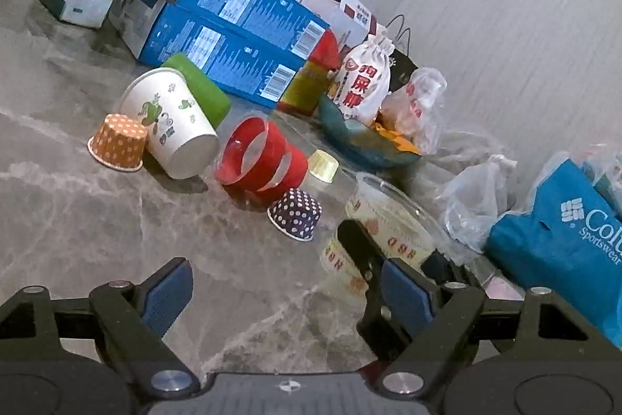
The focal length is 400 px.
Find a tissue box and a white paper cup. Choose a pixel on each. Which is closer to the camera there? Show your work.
Tissue box: at (77, 2), depth: about 51.4 cm
White paper cup: at (182, 142), depth: about 29.5 cm
Depths: 29.5 < 51.4
Closer: white paper cup
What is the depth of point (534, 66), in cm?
92.9
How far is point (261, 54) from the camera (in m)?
0.67
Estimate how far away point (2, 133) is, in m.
0.23
